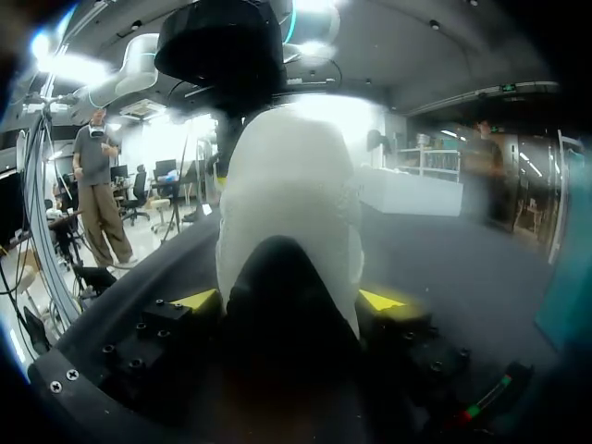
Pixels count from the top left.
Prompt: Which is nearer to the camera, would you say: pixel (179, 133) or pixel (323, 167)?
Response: pixel (323, 167)

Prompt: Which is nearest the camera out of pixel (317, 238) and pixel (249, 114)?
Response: pixel (317, 238)

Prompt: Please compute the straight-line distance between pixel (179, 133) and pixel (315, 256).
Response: 198.9 inches

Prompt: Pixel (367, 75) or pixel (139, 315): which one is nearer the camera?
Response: pixel (139, 315)

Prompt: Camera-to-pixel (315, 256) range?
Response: 3.0 inches

